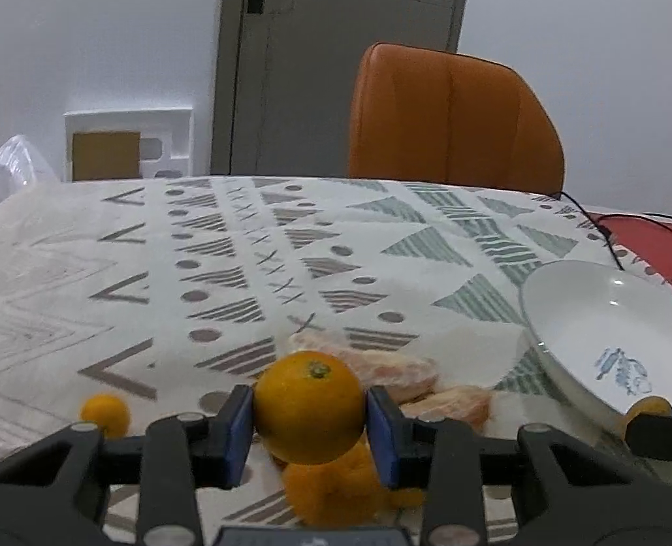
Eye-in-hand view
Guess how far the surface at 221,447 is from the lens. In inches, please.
about 3.8 in
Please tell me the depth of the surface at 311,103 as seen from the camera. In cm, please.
about 167.5 cm
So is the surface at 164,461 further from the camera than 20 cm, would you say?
no
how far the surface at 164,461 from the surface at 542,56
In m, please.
about 1.536 m
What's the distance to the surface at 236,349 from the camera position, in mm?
about 273 mm
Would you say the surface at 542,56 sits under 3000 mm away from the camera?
yes
